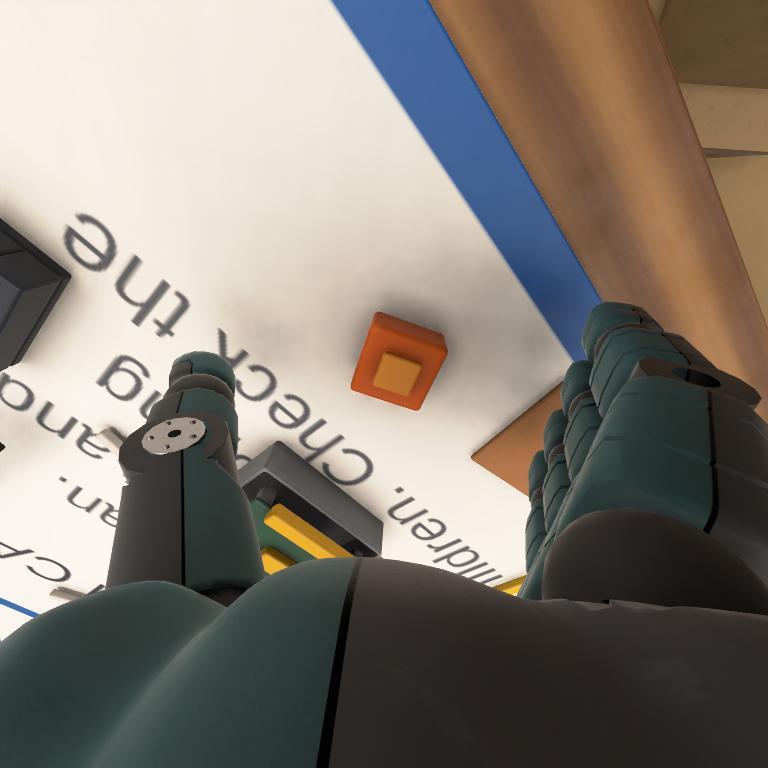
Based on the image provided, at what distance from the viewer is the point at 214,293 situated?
0.198 m

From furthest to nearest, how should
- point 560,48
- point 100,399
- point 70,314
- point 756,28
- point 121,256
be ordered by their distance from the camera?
point 756,28 > point 100,399 > point 70,314 > point 121,256 > point 560,48

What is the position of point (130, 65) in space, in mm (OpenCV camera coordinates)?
(-110, -139, 148)

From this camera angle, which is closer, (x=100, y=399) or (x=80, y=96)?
(x=80, y=96)

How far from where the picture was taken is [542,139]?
0.157 m

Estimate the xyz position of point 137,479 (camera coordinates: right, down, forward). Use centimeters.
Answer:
(-7.1, 2.7, 9.7)

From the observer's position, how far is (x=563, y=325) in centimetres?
19.5

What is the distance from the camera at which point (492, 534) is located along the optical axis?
293mm

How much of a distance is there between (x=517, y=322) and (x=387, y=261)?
82 mm

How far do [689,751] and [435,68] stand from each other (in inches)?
7.79

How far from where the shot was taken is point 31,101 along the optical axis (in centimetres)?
15.7

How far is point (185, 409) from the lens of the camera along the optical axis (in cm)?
12.5

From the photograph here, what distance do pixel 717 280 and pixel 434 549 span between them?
27.6 cm

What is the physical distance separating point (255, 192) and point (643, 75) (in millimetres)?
180

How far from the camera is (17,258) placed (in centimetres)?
17.8

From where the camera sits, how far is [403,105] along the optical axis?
0.489 ft

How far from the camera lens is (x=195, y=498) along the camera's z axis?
90mm

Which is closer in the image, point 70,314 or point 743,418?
point 743,418

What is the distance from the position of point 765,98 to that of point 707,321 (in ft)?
2.528

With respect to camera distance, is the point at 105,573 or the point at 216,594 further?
the point at 105,573

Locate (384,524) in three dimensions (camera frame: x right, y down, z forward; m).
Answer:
(0.000, 0.122, 0.295)

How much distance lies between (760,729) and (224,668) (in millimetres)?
40

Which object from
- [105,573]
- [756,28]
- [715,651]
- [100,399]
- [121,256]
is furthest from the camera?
[756,28]
